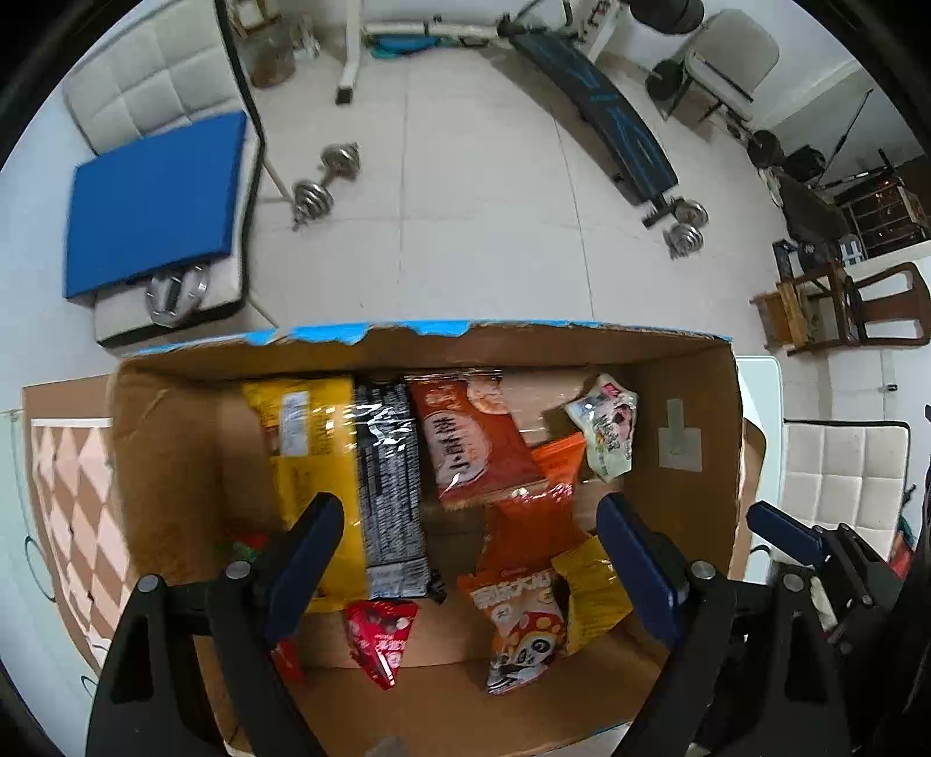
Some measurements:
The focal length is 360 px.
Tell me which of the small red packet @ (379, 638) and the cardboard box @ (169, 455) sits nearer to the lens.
The cardboard box
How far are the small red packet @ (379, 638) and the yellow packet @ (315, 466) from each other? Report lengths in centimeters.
12.2 centimeters
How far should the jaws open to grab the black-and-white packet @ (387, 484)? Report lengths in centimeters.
3.7 centimeters
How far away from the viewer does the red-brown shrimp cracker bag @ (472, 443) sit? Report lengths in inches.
7.9 inches
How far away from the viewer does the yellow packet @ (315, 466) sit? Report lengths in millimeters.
187 millimeters
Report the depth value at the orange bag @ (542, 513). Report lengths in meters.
0.209 meters
